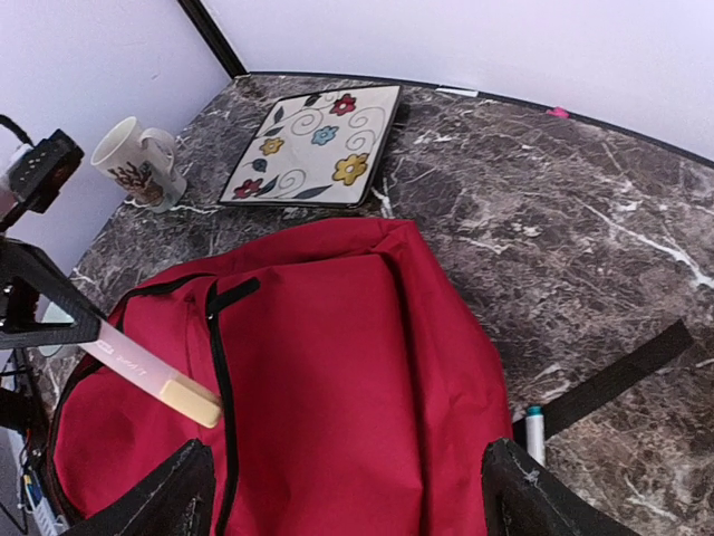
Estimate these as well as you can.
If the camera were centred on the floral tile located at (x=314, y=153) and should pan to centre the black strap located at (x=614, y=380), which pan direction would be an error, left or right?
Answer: Left.
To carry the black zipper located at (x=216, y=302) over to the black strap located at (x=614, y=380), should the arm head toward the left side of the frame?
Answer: No.
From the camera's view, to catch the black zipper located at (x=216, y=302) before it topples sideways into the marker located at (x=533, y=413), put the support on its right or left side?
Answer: Right.
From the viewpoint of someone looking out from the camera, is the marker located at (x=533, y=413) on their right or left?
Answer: Right.
